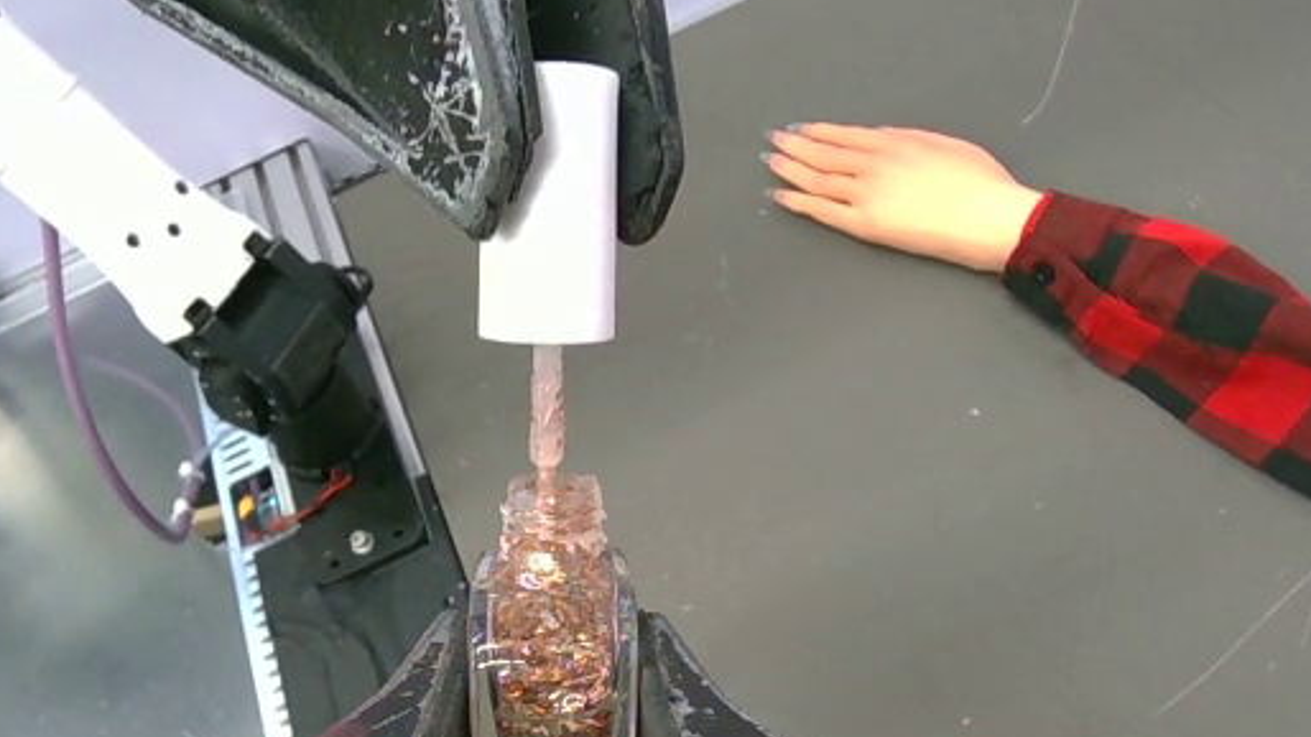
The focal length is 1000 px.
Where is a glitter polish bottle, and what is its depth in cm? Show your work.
Position in the image: (549, 610)
Endpoints: (470, 670), (636, 670)
Size in pixels = 636 - 470 = 166 px
Actual size ≈ 2.0 cm
Distance from the camera = focal length × actual size / size in pixels = 1000 × 2.0 / 166 = 12.0 cm
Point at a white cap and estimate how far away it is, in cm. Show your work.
Position in the image: (549, 253)
Endpoints: (547, 343), (551, 63)
Size in pixels = √((551 - 547)² + (343 - 63)²) = 280 px
Actual size ≈ 3.0 cm
Distance from the camera = focal length × actual size / size in pixels = 1000 × 3.0 / 280 = 10.7 cm
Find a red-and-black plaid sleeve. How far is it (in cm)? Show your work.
Position in the image: (1281, 381)
Endpoints: (1189, 425), (1273, 273)
Size in pixels = √((1273 - 1189)² + (425 - 273)²) = 174 px
Actual size ≈ 8.0 cm
Distance from the camera = focal length × actual size / size in pixels = 1000 × 8.0 / 174 = 46.0 cm
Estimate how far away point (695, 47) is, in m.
0.736
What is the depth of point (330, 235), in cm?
73.0
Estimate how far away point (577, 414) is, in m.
0.594
